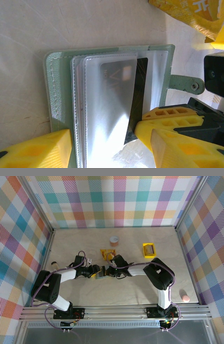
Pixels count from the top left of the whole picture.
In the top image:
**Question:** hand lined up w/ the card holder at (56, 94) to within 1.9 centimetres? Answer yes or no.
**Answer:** No.

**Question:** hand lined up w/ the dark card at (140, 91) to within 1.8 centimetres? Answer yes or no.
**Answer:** No.

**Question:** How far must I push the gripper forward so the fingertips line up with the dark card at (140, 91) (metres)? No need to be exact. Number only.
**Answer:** 0.04

